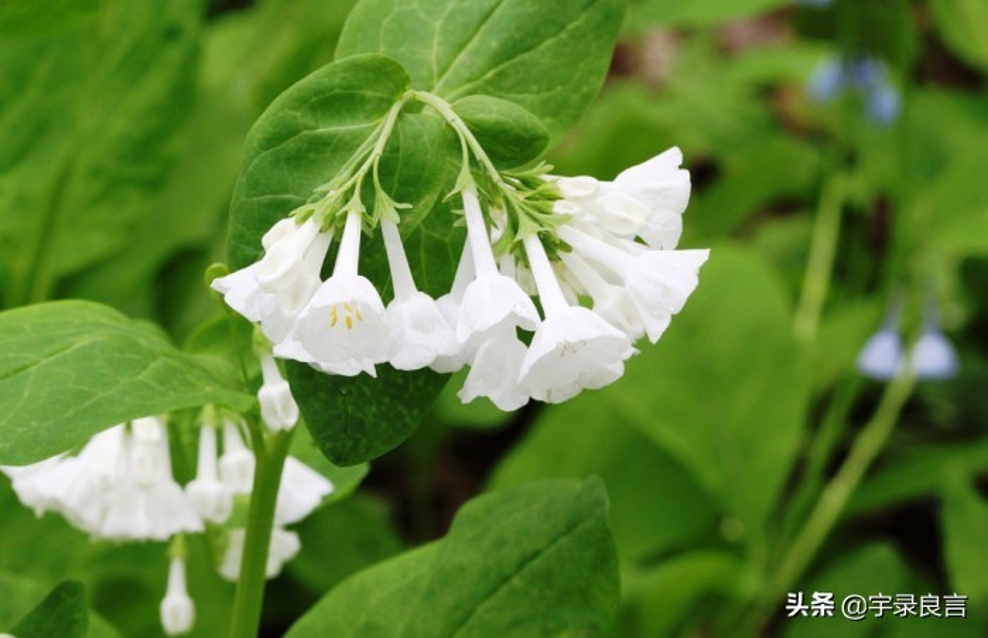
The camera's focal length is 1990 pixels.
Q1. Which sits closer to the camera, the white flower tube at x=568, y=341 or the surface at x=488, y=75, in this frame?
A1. The white flower tube at x=568, y=341.

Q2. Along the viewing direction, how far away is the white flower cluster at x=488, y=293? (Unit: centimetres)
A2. Approx. 29.2 cm.

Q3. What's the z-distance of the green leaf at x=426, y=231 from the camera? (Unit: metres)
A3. Approx. 0.318 m.

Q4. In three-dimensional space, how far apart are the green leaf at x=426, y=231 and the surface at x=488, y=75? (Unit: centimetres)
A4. Approx. 4.2 cm.

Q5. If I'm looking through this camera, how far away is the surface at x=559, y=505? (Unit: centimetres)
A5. Approx. 36.3 cm.

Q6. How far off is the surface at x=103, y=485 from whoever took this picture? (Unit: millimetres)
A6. Approx. 361 mm.

